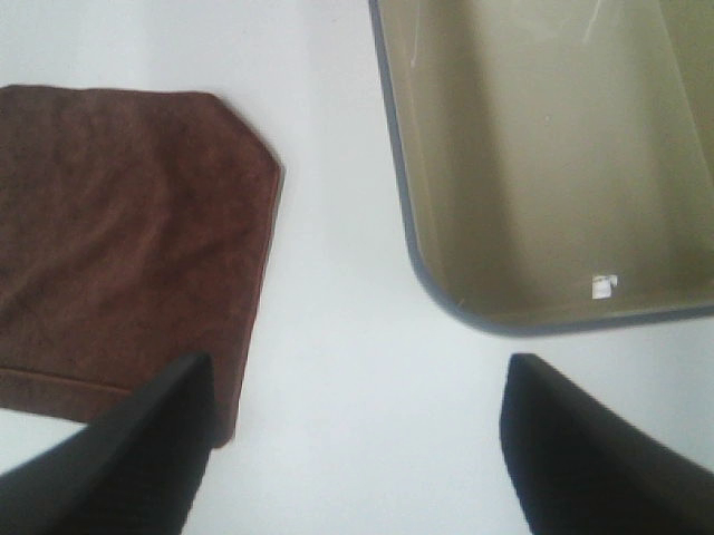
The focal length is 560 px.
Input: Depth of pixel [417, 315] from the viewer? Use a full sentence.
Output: Seen from the camera, pixel [417, 315] lies at a depth of 40.6 cm.
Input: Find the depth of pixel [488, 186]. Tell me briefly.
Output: Looking through the camera, pixel [488, 186] is about 41.7 cm away.
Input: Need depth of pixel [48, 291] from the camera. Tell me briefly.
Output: The distance between the lens and pixel [48, 291] is 44.8 cm.
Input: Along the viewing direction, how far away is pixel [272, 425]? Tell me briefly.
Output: From the lens, pixel [272, 425] is about 41.1 cm away.
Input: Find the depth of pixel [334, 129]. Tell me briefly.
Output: Pixel [334, 129] lies at roughly 42.8 cm from the camera.
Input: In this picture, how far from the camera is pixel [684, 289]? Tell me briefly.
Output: Along the camera's viewing axis, pixel [684, 289] is 39.4 cm out.
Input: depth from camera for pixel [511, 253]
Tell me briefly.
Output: The camera depth at pixel [511, 253] is 41.0 cm.
